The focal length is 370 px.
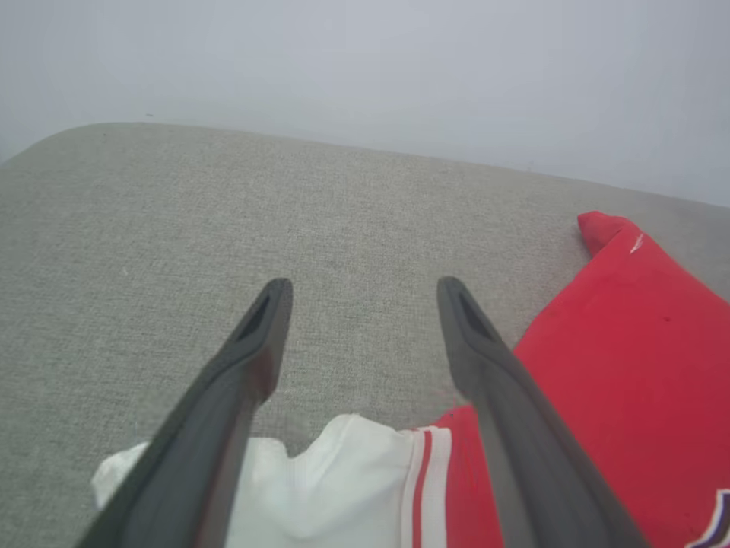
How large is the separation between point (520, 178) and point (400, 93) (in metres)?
0.238

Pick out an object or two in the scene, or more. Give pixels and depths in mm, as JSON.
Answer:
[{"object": "white panel", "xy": [343, 473], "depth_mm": 155}]

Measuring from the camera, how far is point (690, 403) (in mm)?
203

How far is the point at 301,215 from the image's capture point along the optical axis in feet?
1.009

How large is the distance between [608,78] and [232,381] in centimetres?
66.6

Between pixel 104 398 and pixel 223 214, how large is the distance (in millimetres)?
157

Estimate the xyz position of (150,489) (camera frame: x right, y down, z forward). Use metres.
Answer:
(-0.031, 0.032, 0.055)

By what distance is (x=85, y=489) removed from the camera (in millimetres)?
161

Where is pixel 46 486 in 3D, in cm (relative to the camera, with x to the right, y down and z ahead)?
(-13.8, 9.3, 16.0)

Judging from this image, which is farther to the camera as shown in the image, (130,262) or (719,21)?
(719,21)

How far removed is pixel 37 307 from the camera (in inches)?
8.64

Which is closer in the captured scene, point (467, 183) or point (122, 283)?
point (122, 283)

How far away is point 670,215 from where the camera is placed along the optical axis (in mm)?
404

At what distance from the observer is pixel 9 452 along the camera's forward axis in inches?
6.57

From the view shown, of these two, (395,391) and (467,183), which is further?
(467,183)

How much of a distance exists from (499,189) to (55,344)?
1.279 feet

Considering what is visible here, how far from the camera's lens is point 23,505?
155 mm

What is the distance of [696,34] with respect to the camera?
1.548 feet
